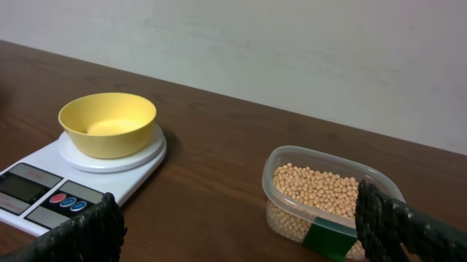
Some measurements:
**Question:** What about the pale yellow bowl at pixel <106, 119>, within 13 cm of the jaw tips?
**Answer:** No

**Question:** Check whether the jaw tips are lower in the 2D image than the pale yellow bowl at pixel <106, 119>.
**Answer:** Yes

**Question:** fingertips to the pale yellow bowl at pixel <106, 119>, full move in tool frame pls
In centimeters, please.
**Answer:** Left by 19.5 cm, down by 6.6 cm and forward by 26.5 cm

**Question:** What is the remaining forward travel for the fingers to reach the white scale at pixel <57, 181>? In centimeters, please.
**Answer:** About 15.8 cm

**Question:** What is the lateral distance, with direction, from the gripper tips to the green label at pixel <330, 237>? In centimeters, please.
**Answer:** Right by 9.9 cm

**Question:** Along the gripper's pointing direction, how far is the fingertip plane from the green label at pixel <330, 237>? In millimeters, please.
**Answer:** About 99 mm

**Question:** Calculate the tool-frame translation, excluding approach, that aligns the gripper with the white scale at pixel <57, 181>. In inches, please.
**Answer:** Left by 8.3 in and down by 4.1 in

